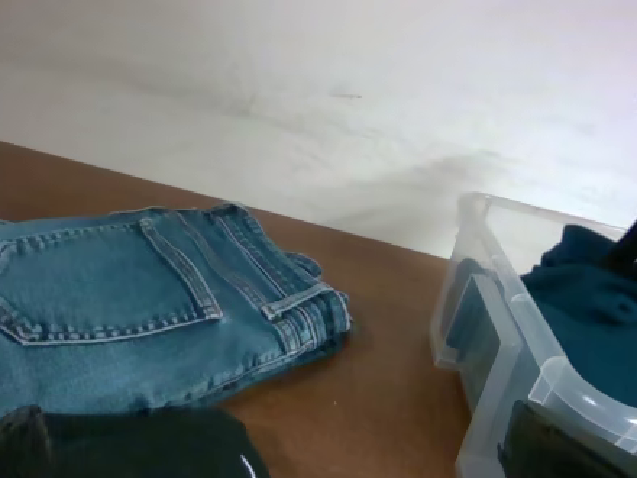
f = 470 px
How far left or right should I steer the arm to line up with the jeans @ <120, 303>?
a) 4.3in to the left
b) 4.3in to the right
a)
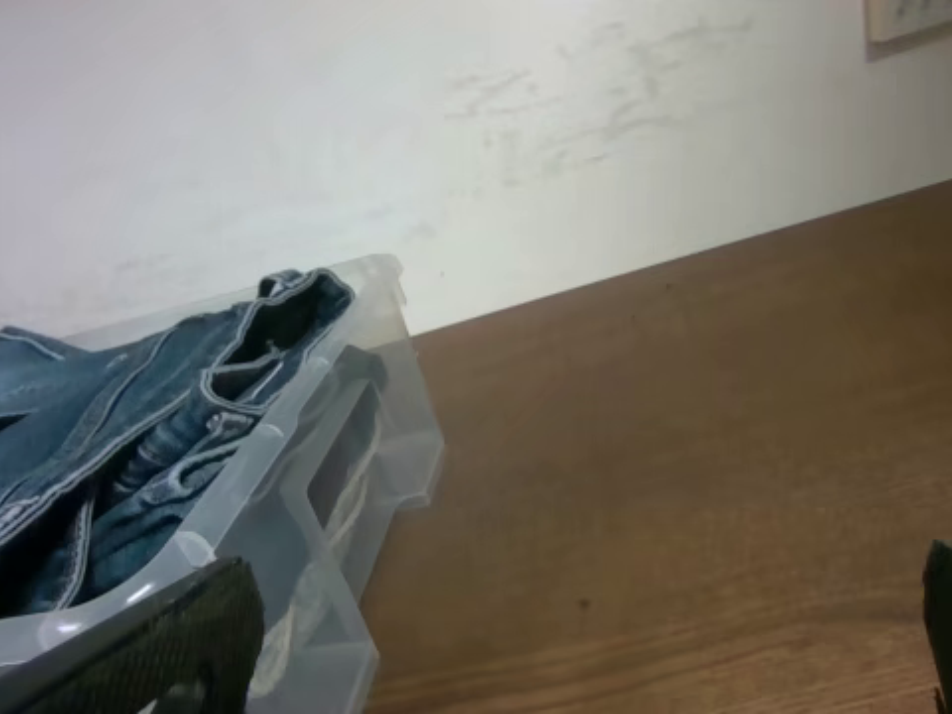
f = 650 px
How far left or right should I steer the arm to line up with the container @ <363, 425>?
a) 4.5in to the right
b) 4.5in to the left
b)
